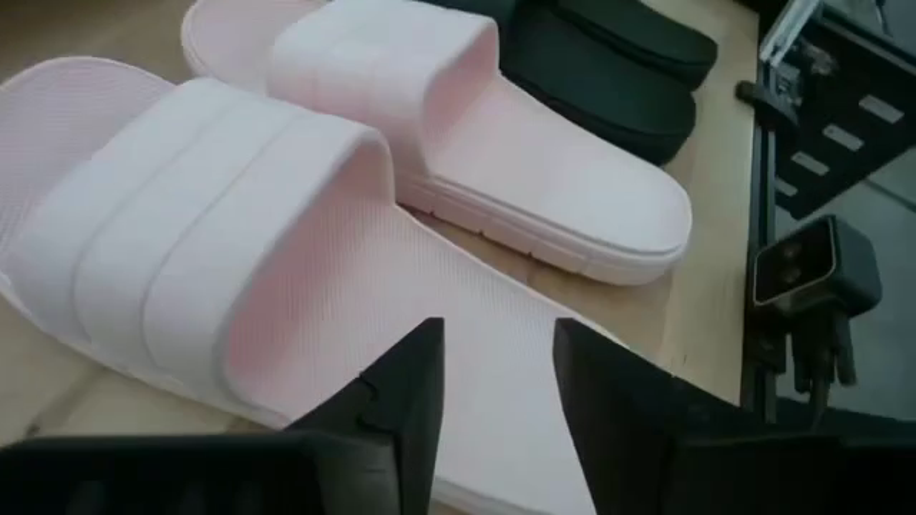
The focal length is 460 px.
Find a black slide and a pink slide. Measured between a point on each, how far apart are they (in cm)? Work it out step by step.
Black slide: at (611, 95), depth ≈ 27.6 cm
Pink slide: at (218, 258), depth ≈ 12.0 cm
Difference in the image plane ≈ 18.2 cm
Depth difference = 27.6 - 12.0 = 15.6 cm
Distance = √(difference in the image plane² + depth difference²) = √(18.2² + 15.6²) = 24.0 cm
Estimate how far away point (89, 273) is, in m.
0.120
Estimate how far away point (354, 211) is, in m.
0.169
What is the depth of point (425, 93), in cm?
18.1
